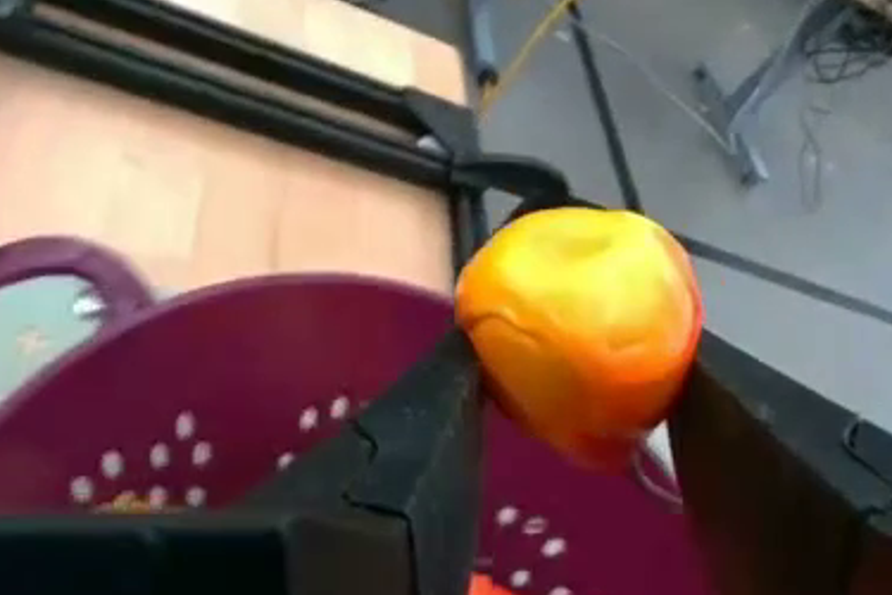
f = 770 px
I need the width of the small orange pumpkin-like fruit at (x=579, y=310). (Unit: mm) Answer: It measures about 29 mm.
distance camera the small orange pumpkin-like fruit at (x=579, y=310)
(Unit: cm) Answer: That's 8.6 cm.
